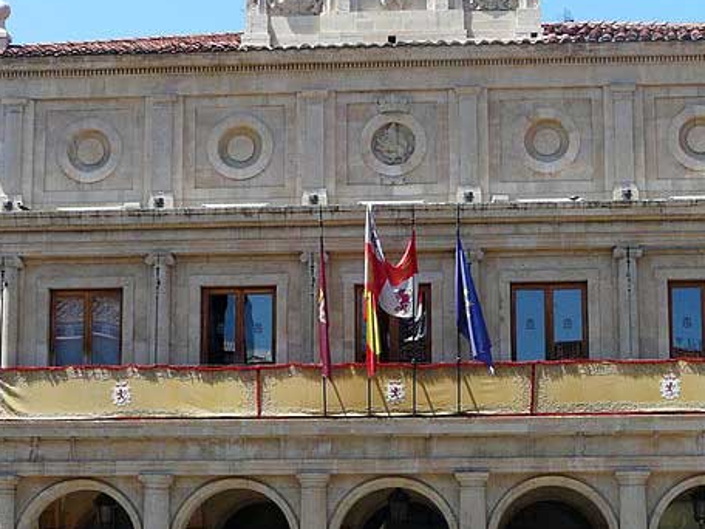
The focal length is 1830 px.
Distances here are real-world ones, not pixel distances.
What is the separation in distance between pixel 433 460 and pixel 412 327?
294 centimetres

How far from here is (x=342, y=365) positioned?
33.8 metres

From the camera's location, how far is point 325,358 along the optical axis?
1315 inches

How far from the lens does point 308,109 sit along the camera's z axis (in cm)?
3596

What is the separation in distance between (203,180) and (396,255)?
4.15 metres

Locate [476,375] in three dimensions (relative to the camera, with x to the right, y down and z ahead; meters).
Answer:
(2.28, 2.03, 33.54)

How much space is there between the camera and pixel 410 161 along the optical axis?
117 feet

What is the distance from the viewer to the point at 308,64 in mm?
35842

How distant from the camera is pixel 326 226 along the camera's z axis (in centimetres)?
3527

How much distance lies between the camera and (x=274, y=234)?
35.4 metres

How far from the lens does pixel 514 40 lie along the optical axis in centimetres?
3539

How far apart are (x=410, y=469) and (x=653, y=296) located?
19.0 feet

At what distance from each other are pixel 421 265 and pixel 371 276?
7.46ft

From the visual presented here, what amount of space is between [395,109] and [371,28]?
1703mm

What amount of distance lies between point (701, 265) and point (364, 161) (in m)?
6.81

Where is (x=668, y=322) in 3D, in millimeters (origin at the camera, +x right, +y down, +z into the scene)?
(6043, 1108, 34912)

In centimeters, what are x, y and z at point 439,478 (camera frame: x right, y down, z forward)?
(161, 395, 3375)

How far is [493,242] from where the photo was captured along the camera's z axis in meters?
35.0
